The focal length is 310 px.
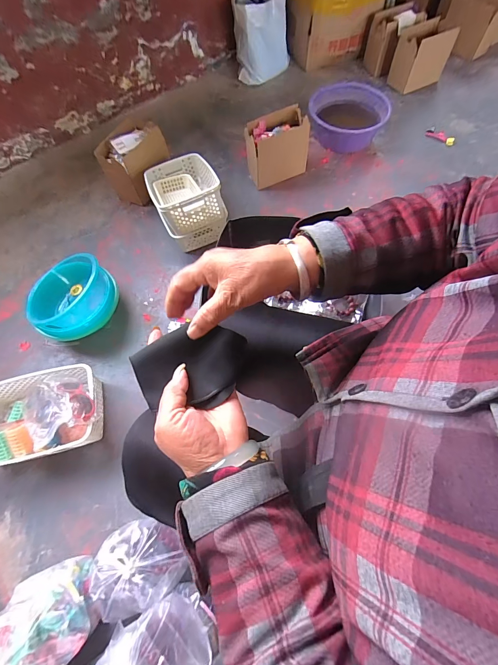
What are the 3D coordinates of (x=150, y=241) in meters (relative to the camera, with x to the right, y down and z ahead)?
(-0.338, -0.320, 1.091)

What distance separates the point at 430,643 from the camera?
0.500ft

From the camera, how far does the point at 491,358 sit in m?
0.184

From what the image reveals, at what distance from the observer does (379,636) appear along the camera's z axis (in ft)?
0.568

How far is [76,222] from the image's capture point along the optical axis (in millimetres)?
1148

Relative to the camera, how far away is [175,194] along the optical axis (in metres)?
1.117

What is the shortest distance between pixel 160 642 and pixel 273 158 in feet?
3.997

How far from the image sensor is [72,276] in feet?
2.993

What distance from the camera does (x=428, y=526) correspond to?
16.9cm

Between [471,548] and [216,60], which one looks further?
[216,60]

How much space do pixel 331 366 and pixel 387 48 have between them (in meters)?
1.603

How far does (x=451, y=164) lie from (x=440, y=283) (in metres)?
1.164

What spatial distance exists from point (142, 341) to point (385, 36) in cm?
157.3

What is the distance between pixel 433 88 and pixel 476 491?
1.787m

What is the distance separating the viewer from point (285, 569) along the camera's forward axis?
0.763 ft

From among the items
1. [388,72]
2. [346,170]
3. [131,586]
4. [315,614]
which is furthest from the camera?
[388,72]

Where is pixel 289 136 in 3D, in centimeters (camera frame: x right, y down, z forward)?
(13.5, -64.2, 100.2)

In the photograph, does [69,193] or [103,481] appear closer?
[103,481]

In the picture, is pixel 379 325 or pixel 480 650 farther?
pixel 379 325

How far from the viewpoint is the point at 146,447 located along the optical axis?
396 mm

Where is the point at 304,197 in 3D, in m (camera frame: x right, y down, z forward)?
(0.203, -0.485, 1.104)

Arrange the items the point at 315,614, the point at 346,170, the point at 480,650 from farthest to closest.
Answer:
the point at 346,170
the point at 315,614
the point at 480,650

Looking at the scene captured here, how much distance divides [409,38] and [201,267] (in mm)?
1567
